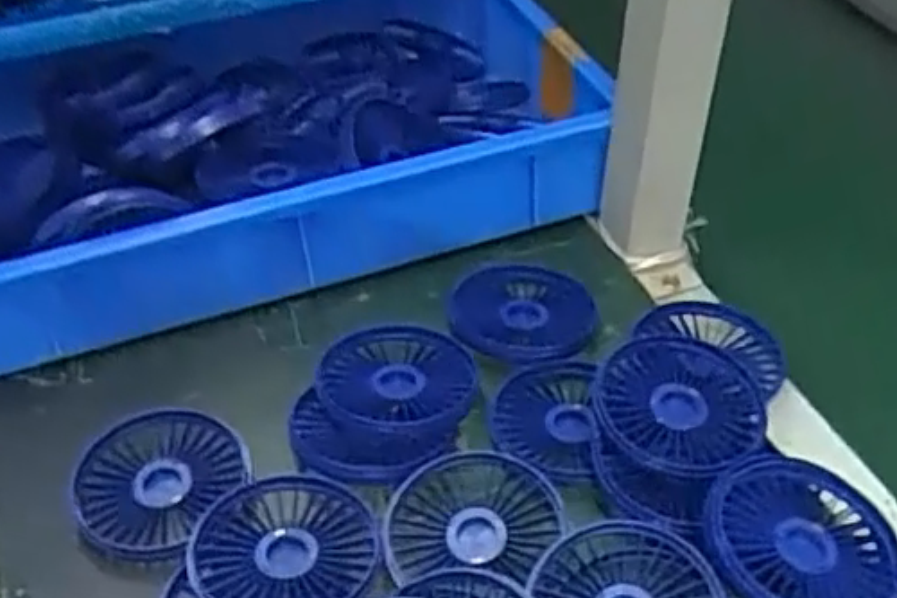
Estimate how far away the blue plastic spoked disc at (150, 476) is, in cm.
53.6
